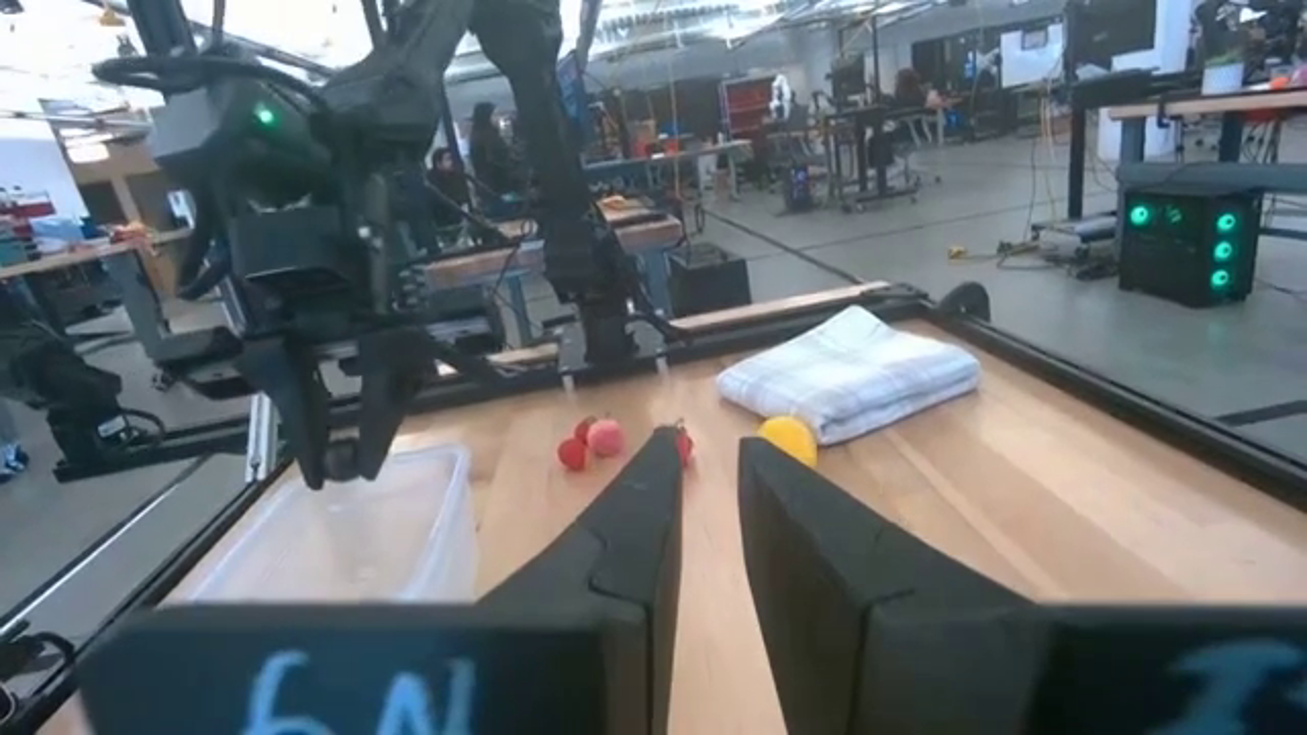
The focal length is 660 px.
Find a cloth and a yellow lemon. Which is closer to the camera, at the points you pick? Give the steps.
Cloth: pixel (860, 374), depth ≈ 52.4 cm
Yellow lemon: pixel (797, 431), depth ≈ 46.0 cm
Compare the depths: 46.0 < 52.4
Closer to the camera: yellow lemon
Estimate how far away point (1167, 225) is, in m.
3.04
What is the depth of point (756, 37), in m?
4.50
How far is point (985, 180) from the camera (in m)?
4.72
